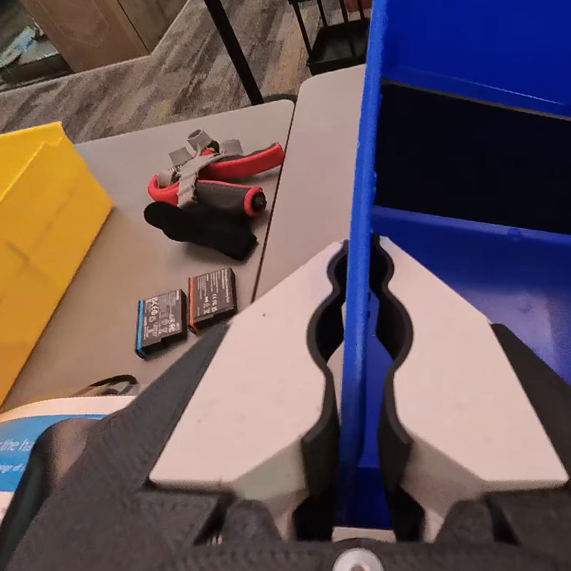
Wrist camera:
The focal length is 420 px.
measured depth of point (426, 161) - 18.9 centimetres.
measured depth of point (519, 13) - 23.5 centimetres.
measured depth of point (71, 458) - 27.5 centimetres.
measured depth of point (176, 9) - 335.0 centimetres.
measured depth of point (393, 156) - 19.0 centimetres.
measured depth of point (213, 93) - 231.1 centimetres.
